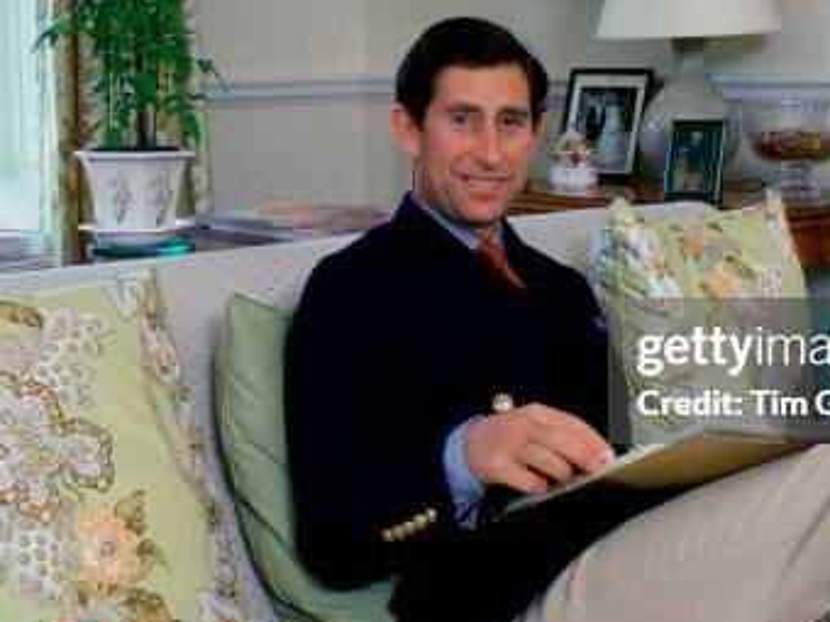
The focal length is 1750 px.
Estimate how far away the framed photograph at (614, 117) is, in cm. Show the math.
Opposite edges: (608, 67), (608, 180)
True size ~ 27.2 cm
Size in the image = 180 - 67 = 113 px
Distance from the camera = focal length * true size / size in the image = 1750 * 27.2 / 113 = 421.2 cm
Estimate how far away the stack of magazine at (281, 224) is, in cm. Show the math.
Opposite edges: (198, 220), (383, 220)
True size ~ 32.3 cm
Size in the image = 383 - 198 = 185 px
Distance from the camera = focal length * true size / size in the image = 1750 * 32.3 / 185 = 305.5 cm
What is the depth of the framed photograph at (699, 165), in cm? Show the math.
Opposite edges: (696, 119), (696, 200)
True size ~ 17.6 cm
Size in the image = 200 - 119 = 81 px
Distance from the camera = focal length * true size / size in the image = 1750 * 17.6 / 81 = 380.2 cm
